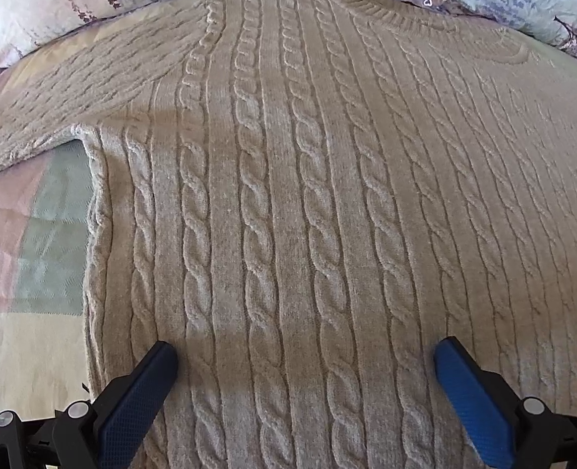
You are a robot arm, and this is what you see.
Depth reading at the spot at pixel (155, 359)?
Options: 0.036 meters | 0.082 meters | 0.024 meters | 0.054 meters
0.082 meters
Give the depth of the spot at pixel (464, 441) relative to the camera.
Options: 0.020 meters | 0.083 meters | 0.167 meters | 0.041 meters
0.083 meters
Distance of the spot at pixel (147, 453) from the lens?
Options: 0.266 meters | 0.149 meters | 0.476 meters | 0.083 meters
0.083 meters
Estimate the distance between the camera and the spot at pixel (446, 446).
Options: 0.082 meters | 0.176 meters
0.082 meters
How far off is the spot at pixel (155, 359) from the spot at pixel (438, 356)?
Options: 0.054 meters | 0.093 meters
0.093 meters
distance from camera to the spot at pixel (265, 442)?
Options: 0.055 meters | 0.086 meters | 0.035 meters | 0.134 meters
0.086 meters
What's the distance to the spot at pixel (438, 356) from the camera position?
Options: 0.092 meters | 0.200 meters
0.092 meters
